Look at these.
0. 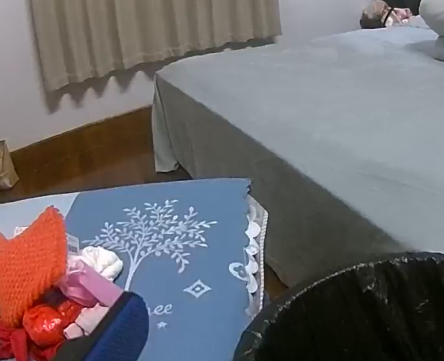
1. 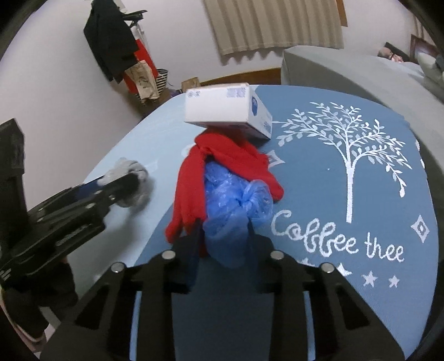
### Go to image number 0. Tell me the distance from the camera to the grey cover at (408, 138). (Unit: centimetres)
81.1

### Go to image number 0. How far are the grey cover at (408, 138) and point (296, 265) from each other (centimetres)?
41.9

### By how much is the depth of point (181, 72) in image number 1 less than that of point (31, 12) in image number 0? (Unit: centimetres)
25.4

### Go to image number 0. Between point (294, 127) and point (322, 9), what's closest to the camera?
point (294, 127)

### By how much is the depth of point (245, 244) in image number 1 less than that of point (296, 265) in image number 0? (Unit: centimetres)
87.2

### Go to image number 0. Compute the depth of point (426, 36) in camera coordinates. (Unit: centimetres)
191.8

